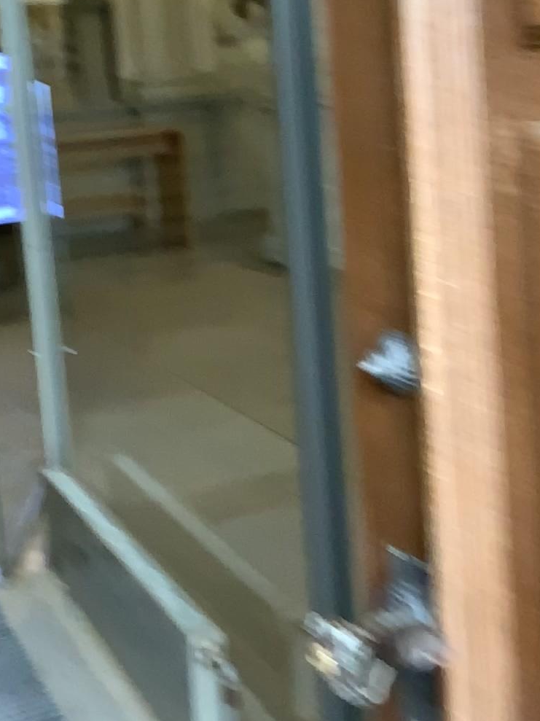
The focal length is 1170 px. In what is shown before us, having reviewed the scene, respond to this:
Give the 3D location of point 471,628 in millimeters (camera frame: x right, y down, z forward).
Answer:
(183, 241, 1094)

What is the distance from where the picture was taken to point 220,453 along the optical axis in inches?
190

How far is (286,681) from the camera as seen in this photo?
2.60 metres

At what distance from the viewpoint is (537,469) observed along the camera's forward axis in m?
0.98

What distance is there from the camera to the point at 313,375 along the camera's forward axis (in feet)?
6.37

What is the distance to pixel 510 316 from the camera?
0.98m

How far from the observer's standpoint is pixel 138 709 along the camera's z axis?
2865 millimetres

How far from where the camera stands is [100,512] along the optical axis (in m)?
3.18

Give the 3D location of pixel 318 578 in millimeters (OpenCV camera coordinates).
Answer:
(80, 357, 1973)

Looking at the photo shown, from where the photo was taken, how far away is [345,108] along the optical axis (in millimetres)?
1094

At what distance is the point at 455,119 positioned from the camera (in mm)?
974

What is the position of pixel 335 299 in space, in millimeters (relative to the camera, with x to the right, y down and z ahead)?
(94, -88, 1687)
